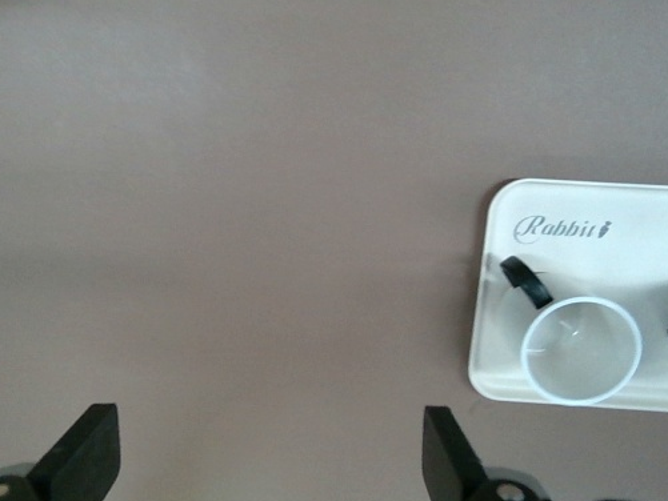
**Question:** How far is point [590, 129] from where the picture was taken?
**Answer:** 47.6 cm

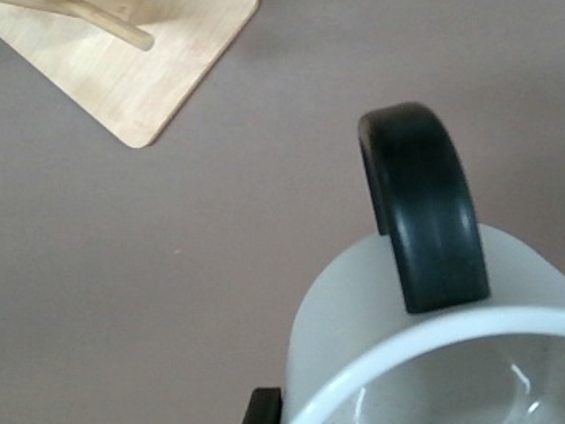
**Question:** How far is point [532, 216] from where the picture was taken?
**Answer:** 48.1 cm

